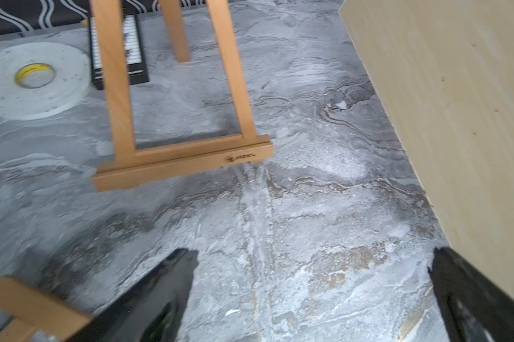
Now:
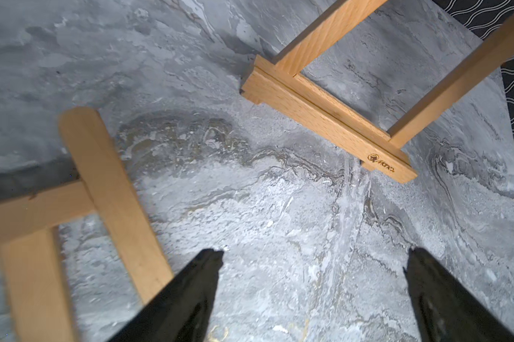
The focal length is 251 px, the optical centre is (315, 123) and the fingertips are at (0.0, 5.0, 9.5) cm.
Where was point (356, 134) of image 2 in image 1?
[204, 155]
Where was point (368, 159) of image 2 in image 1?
[228, 162]
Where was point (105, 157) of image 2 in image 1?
[30, 296]
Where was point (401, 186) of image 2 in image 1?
[297, 152]
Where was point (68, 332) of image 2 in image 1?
out of view
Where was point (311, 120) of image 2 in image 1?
[177, 169]
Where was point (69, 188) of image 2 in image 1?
[9, 326]
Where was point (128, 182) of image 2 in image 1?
[59, 299]
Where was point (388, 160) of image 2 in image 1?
[244, 152]
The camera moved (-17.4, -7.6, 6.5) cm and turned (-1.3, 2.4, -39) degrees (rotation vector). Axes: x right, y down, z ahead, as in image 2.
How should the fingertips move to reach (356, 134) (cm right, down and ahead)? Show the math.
In image 1: (204, 155)
Lens distortion: small
Corrected for the turn = (204, 155) rotated by (1.3, -2.4, 39) degrees = (198, 68)
Shift in x = 198 - 356 = -158 px
Pixels from centre = 198 - 315 = -117 px
Depth = (focal length * move right - pixels from centre * move ahead) / shift = (251 * (-17.4) - (-117) * 6.5) / (-158) = (-4367.4 - (-760.5)) / (-158) = -3606.9 / (-158) = 22.8 cm
Right of the camera = (x - centre x) * depth / focal length = (356 - 315) * 22.8 / 251 = 3.7 cm
Down from the camera = (y - centre y) * depth / focal length = (134 - 123) * 22.8 / 251 = 1.0 cm
From the fingertips = (right, down, depth) - fingertips = (3.7, 1.0, 22.8) - (0.0, 5.0, 9.5) = (3.7, -4.0, 13.3) cm
If I closed now, would that point be between the fingertips? no
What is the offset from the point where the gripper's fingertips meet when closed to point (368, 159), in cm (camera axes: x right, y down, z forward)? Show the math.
In image 1: (228, 162)
Lens distortion: small
Corrected for the turn = (228, 162) rotated by (1.3, -2.4, 39) degrees = (213, 89)
Shift in x = 213 - 368 = -155 px
Pixels from centre = 213 - 315 = -102 px
Depth = (focal length * move right - pixels from centre * move ahead) / shift = (251 * (-17.4) - (-102) * 6.5) / (-155) = (-4367.4 - (-663)) / (-155) = -3704.4 / (-155) = 23.9 cm
Right of the camera: about 5.0 cm
Down from the camera: about 3.2 cm
From the fingertips = (right, down, depth) - fingertips = (5.0, 3.2, 23.9) - (0.0, 5.0, 9.5) = (5.0, -1.8, 14.4) cm
If I closed now, would that point be between the fingertips? no
